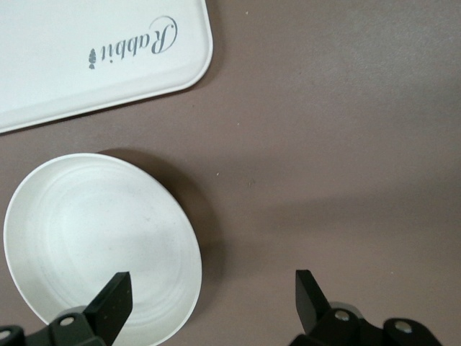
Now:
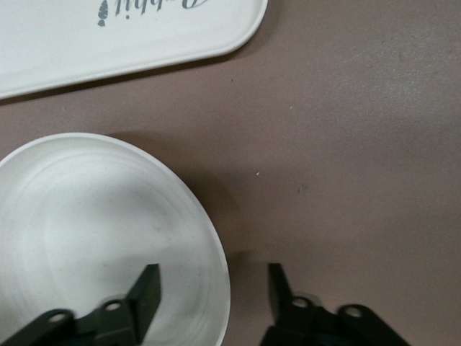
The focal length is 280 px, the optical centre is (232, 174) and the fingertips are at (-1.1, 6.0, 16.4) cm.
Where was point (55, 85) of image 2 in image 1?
[60, 117]
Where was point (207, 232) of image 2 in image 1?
[184, 220]
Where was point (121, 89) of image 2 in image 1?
[111, 115]
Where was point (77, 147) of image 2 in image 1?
[81, 162]
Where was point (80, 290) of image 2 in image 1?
[93, 269]
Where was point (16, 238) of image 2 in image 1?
[41, 233]
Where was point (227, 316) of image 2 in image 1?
[199, 285]
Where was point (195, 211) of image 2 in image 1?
[173, 205]
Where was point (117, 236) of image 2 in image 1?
[117, 226]
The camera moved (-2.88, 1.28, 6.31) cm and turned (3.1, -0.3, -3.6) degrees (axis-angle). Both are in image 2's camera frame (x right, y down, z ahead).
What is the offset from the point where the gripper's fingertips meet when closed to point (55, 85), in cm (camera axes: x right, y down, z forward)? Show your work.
Same point in image 1: (60, 117)
Lens distortion: small
Without the rotation = (60, 117) rotated by (-3.1, 0.3, 3.6) degrees = (67, 122)
Parallax in y = 122 − 85 = 37 px
Pixels from centre = 122 − 174 = -52 px
Depth = (focal length × move down − pixels from centre × move ahead) / parallax = (280 × 1.28 − (-52) × 6.31) / 37 = (358.4 − (-328.12)) / 37 = 686.52 / 37 = 18.6 cm
Right of the camera = (x − centre x) × depth / focal length = (55 − 232) × 18.6 / 280 = -11.8 cm
Down from the camera = (y − centre y) × depth / focal length = (85 − 174) × 18.6 / 280 = -5.9 cm
From the fingertips = (right, down, depth) − fingertips = (-11.8, -5.9, 18.6) − (-1.1, 6.0, 16.4) = (-10.7, -11.9, 2.2) cm
Between the fingers? no
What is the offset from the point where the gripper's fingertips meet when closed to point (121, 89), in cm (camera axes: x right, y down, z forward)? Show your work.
Same point in image 1: (111, 115)
Lens distortion: small
Without the rotation = (111, 115) rotated by (-3.1, 0.3, 3.6) degrees = (117, 123)
Parallax in y = 123 − 89 = 34 px
Pixels from centre = 123 − 174 = -51 px
Depth = (focal length × move down − pixels from centre × move ahead) / parallax = (280 × 1.28 − (-51) × 6.31) / 34 = (358.4 − (-321.81)) / 34 = 680.21 / 34 = 20.0 cm
Right of the camera = (x − centre x) × depth / focal length = (121 − 232) × 20.0 / 280 = -7.9 cm
Down from the camera = (y − centre y) × depth / focal length = (89 − 174) × 20.0 / 280 = -6.1 cm
From the fingertips = (right, down, depth) − fingertips = (-7.9, -6.1, 20.0) − (-1.1, 6.0, 16.4) = (-6.8, -12.1, 3.6) cm
Between the fingers? no
